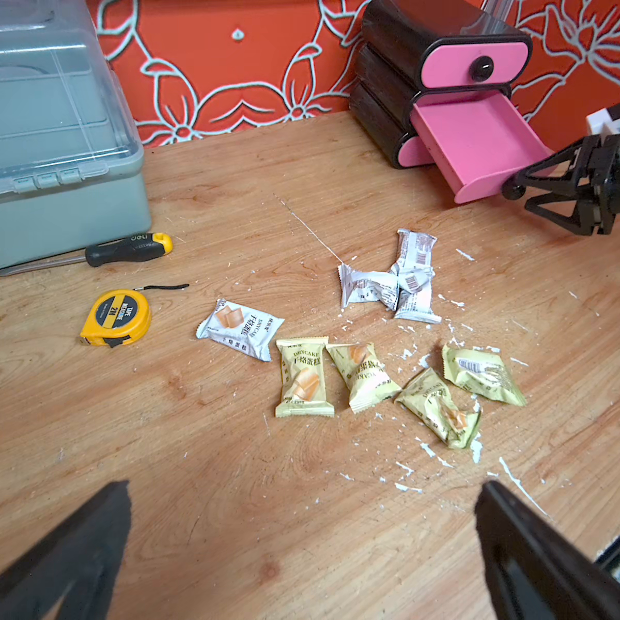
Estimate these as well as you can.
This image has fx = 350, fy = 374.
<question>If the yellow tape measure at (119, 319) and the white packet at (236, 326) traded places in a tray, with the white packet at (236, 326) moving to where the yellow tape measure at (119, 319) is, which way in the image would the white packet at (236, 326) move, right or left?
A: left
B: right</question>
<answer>A: left</answer>
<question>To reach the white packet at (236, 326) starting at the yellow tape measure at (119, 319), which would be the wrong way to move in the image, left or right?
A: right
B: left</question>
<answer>B: left</answer>
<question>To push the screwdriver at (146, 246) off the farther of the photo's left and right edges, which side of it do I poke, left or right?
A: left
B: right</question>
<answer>A: left</answer>
